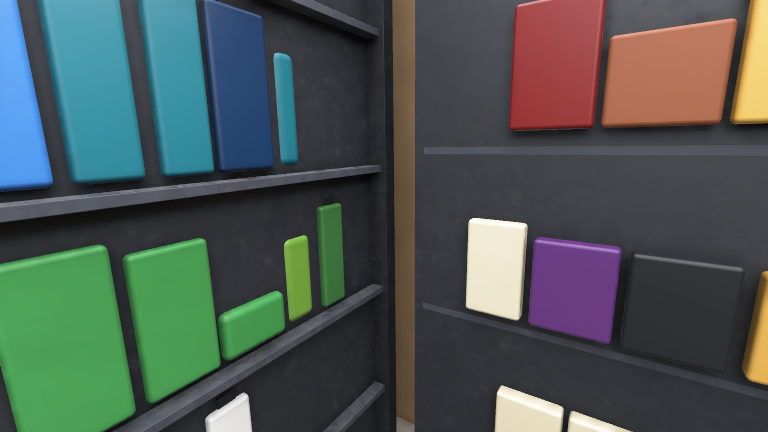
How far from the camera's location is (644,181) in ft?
2.598

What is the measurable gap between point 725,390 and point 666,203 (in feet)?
1.397

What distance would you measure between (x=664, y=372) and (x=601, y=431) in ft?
0.718

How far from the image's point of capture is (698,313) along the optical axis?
74.9cm

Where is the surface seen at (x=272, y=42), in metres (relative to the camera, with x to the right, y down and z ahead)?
(-0.295, -0.459, 0.948)

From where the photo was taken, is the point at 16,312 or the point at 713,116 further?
the point at 713,116

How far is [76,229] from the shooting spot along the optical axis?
0.643m

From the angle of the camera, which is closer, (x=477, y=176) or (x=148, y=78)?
(x=148, y=78)

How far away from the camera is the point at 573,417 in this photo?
0.944 m

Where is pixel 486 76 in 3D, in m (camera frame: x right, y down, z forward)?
(0.269, -0.366, 0.939)

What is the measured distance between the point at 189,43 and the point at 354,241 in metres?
0.796

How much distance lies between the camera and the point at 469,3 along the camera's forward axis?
0.930 meters

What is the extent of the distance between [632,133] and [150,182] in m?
1.035

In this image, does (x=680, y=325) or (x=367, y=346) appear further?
(x=367, y=346)

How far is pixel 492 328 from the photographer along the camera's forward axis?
105.5 cm

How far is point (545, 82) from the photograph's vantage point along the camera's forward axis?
0.841 m

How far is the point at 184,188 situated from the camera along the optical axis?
74.5cm

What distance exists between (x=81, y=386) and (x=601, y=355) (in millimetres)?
1131

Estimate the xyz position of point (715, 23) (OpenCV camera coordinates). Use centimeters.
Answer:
(62.0, -36.0, 67.0)

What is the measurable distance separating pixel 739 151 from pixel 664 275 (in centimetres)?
27.9

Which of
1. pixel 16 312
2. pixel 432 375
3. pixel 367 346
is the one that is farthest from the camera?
pixel 367 346

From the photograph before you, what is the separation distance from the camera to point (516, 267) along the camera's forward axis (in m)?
0.950

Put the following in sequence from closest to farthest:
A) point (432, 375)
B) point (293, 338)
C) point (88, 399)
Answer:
point (88, 399) → point (293, 338) → point (432, 375)
